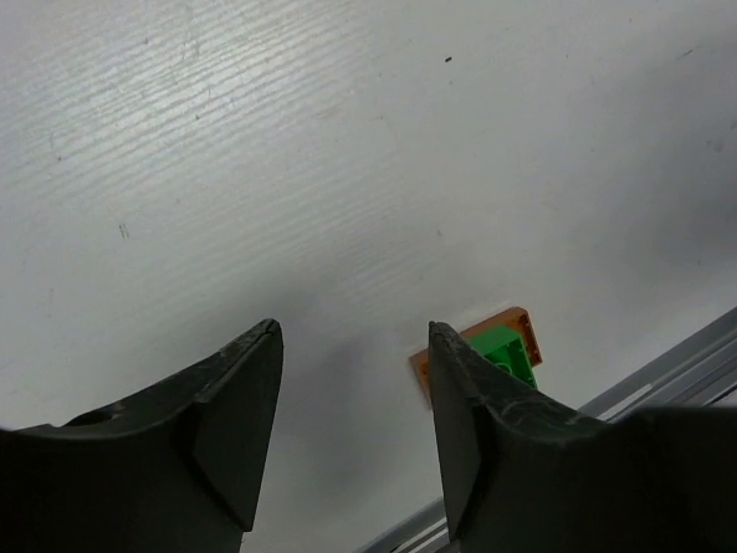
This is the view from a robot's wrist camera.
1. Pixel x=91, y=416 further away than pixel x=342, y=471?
no
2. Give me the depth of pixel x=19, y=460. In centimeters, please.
Close to 4.4cm.
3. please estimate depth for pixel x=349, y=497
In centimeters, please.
25.7cm from the camera.
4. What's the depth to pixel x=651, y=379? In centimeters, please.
About 29.4cm.
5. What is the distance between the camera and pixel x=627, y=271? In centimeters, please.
Pixel x=627, y=271 sits about 27.6cm away.
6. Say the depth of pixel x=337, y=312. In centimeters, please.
That's 23.7cm.
